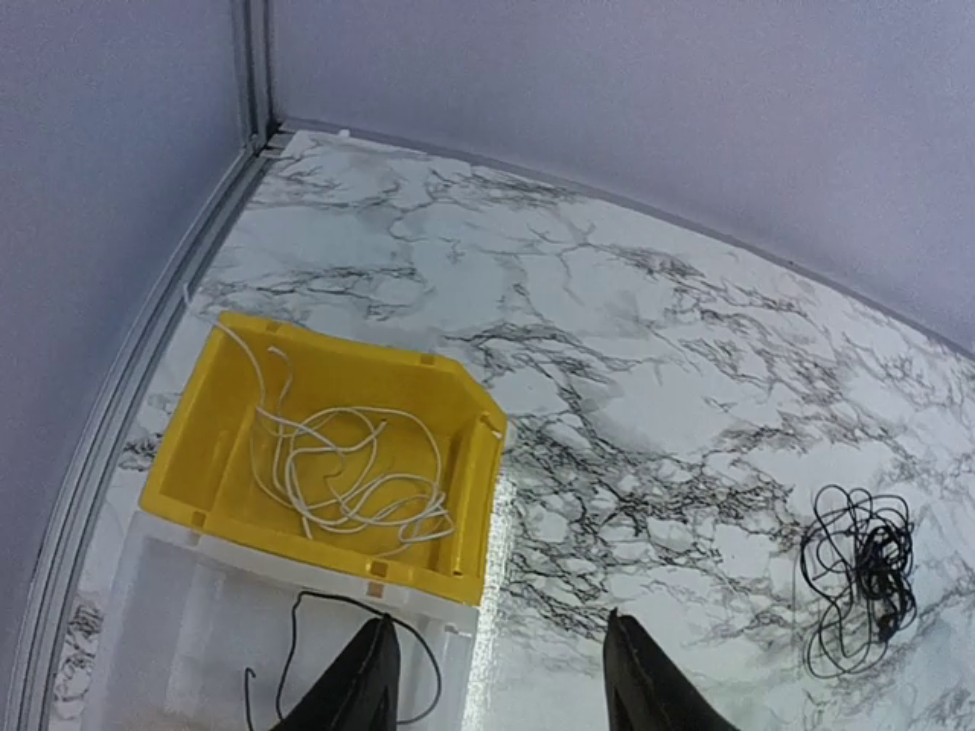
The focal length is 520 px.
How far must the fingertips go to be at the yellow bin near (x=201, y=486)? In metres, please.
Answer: ~0.23 m
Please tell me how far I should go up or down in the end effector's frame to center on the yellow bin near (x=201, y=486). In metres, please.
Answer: Down by 0.07 m
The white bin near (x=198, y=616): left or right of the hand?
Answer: Left
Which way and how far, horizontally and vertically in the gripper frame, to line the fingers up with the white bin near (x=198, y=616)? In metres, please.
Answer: Left by 0.18 m and down by 0.14 m
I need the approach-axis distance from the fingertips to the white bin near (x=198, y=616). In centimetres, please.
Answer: ~10 cm
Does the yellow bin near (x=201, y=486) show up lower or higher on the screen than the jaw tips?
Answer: Higher
